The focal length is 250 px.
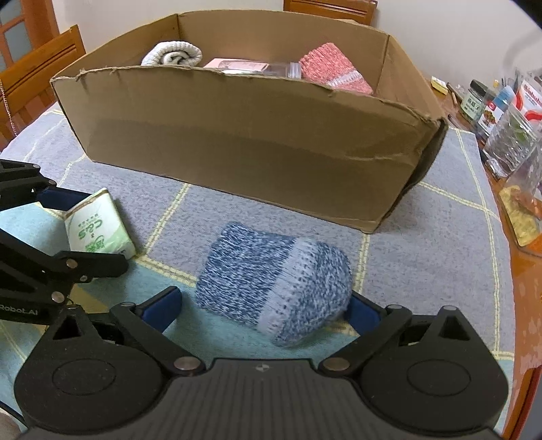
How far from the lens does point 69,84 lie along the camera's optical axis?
126 mm

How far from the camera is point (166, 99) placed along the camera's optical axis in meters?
0.122

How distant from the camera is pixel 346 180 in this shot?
5.44 inches

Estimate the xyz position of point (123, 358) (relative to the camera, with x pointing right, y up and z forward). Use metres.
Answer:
(-0.036, -0.033, 0.052)

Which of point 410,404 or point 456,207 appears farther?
point 456,207

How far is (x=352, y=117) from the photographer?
103 millimetres

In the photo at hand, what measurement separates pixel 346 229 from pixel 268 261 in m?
0.089

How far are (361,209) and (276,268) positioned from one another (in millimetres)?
80

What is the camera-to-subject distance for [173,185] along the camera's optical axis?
0.199 m

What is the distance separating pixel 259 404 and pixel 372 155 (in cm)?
11.9

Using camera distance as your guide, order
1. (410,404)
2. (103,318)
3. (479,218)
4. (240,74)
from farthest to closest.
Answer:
(479,218), (240,74), (103,318), (410,404)

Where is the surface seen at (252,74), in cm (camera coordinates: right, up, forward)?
(-0.5, 7.2, 10.0)

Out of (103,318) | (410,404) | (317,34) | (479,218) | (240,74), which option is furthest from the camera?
(317,34)

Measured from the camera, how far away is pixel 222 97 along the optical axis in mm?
113

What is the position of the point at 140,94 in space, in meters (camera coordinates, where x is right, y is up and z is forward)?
(-0.074, 0.083, 0.123)

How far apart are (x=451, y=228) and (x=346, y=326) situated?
0.141 m

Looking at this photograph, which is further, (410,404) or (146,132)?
(146,132)

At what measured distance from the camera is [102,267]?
0.134 meters

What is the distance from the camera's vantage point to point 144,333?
6.8cm

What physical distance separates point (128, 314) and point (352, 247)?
5.79 inches

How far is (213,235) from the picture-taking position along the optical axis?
0.575ft

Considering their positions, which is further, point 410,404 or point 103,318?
point 103,318

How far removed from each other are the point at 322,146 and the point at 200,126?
2.77 inches
